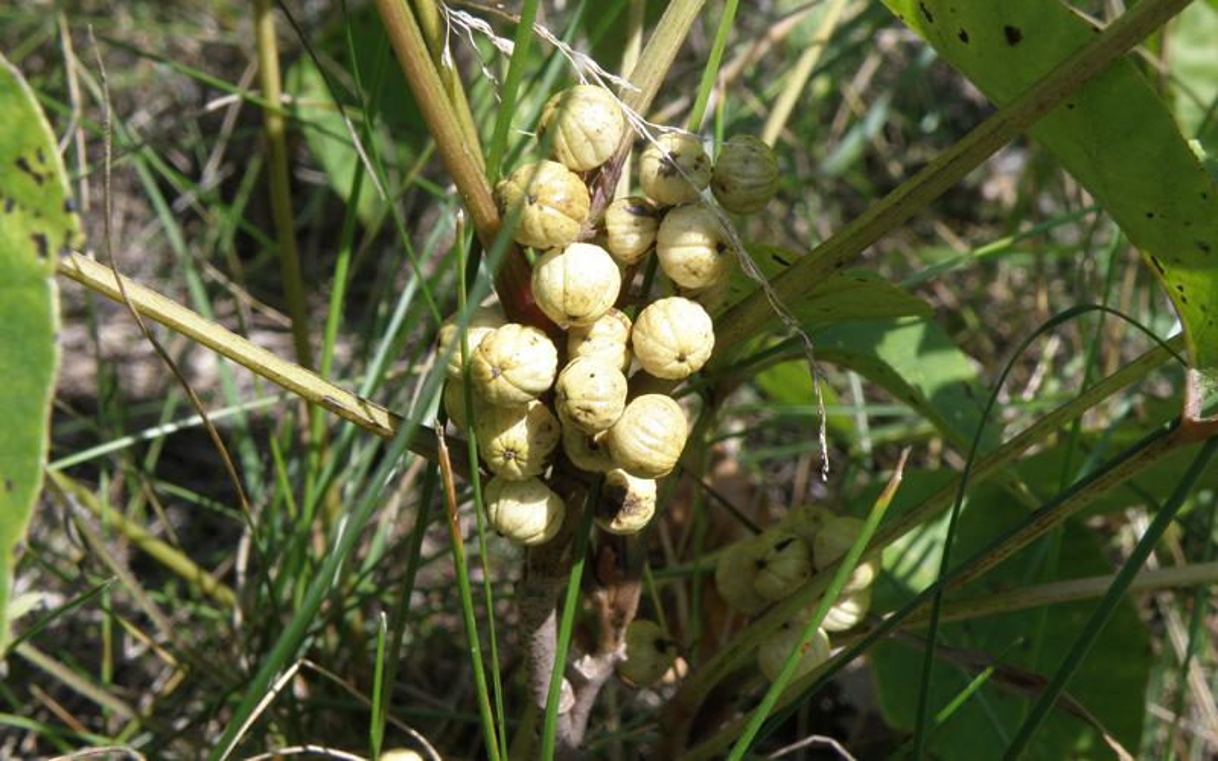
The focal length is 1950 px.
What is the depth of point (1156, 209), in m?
0.112
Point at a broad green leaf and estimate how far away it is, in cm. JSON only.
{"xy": [832, 291], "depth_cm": 12.1}
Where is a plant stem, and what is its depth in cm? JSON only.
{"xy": [250, 356], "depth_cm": 11.1}
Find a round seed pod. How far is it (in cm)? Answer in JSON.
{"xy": [544, 203], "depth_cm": 10.9}
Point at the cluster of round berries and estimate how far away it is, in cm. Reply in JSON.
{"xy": [594, 318], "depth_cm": 11.1}
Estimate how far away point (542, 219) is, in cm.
10.9
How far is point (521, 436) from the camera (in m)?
0.113
